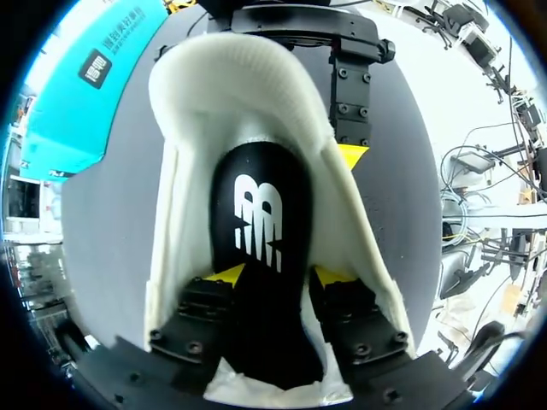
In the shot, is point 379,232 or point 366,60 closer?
point 366,60

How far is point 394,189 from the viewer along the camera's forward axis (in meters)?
0.134

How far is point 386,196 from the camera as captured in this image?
134 millimetres

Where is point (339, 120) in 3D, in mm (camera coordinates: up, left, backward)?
(40, -30, -82)

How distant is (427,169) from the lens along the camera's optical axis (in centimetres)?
13.3

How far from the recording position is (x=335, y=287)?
0.255 ft

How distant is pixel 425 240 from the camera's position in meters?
0.128

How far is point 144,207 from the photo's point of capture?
0.478 ft

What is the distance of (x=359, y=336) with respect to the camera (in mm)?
49

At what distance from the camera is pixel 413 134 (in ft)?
0.448

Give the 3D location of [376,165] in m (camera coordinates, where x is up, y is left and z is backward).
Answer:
(0.029, -0.082, -0.136)

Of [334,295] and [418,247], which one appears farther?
[418,247]

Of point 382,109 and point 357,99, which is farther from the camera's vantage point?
point 382,109

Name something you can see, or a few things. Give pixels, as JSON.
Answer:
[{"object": "shoe", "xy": [232, 84]}, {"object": "black insole", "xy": [261, 213]}]

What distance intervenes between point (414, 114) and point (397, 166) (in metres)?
0.075

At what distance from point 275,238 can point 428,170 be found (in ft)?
0.533

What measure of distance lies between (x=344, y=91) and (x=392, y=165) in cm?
9.1

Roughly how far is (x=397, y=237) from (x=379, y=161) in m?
0.067
